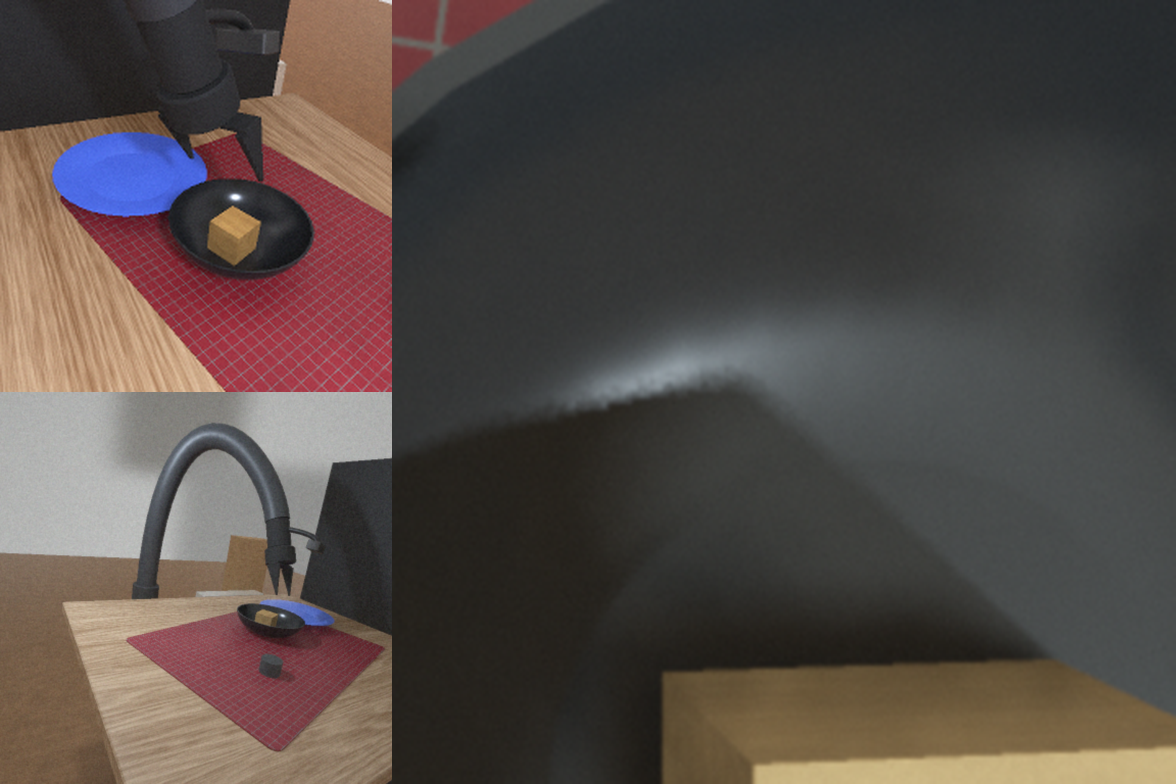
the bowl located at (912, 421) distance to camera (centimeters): 23
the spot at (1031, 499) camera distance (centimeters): 23
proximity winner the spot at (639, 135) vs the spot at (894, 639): spot at (639, 135)
